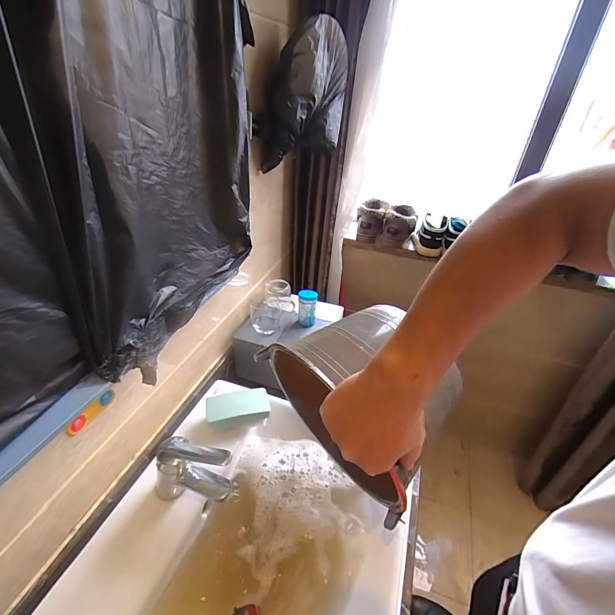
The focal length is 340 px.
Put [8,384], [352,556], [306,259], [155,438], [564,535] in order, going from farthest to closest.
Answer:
[306,259] > [155,438] > [352,556] > [8,384] > [564,535]

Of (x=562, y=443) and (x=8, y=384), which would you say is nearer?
(x=8, y=384)

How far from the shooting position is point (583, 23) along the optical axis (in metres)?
0.95

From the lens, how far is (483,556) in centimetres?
121.4

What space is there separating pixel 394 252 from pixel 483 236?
0.84 metres

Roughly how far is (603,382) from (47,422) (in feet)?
4.63

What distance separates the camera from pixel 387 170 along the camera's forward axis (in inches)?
41.20

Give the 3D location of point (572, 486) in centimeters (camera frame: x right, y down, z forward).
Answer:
(100.9, 68.2, 130.3)

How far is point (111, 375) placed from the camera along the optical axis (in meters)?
0.48

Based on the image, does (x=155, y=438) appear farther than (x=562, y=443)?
No

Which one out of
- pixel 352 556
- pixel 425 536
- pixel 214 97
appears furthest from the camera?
pixel 425 536

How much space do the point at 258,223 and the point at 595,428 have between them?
50.49 inches

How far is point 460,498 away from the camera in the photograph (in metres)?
1.35

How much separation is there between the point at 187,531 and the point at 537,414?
141.0 centimetres

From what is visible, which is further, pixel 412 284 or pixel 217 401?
pixel 412 284

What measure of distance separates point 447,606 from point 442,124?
4.690ft

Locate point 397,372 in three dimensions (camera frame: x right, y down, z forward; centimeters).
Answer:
(8.3, 6.0, 31.5)

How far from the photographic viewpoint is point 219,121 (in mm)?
599

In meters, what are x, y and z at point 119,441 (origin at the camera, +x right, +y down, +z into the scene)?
(-0.320, 0.229, 0.583)

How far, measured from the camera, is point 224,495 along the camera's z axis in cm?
48.9

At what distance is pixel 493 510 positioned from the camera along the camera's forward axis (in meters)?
1.34

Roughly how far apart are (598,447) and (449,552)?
637 millimetres

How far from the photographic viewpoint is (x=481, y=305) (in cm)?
32.5
